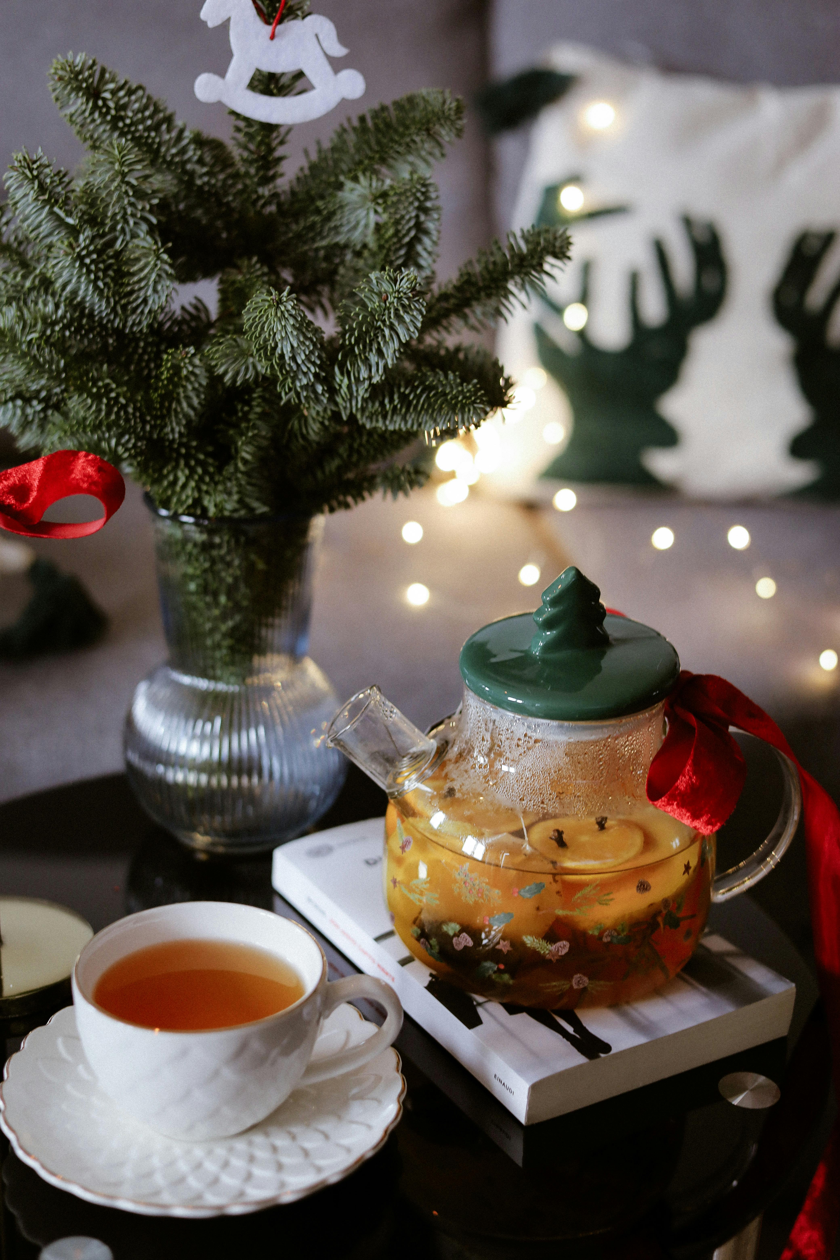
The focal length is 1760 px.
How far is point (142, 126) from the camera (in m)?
0.770
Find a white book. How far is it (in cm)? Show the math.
Pixel: (540, 1037)
Edge pixels: (272, 882), (786, 1033)
Span in the image = √((786 - 272)² + (1033 - 882)²) = 536 px
Actual span ≈ 22.0 cm
Distance = focal length × actual span / span in the image = 1760 × 22.0 / 536 = 72.2 cm
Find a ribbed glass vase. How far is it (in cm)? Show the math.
Pixel: (233, 687)
Edge pixels: (231, 853), (236, 521)
Span in the image = √((236 - 231)² + (853 - 521)²) = 332 px
Actual span ≈ 16.2 cm
Distance = focal length × actual span / span in the image = 1760 × 16.2 / 332 = 85.9 cm
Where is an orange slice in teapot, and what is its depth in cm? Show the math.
Pixel: (587, 842)
Edge pixels: (528, 839), (642, 844)
Span in the image = √((642 - 528)² + (844 - 839)²) = 114 px
Actual span ≈ 4.5 cm
Distance = focal length × actual span / span in the image = 1760 × 4.5 / 114 = 69.5 cm
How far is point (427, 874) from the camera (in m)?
0.721
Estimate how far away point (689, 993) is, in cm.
73.3
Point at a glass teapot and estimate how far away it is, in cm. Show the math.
Pixel: (547, 813)
Edge pixels: (509, 620), (585, 1006)
Span in the image = √((585 - 509)² + (1006 - 620)²) = 393 px
Actual span ≈ 15.7 cm
Distance = focal length × actual span / span in the image = 1760 × 15.7 / 393 = 70.3 cm
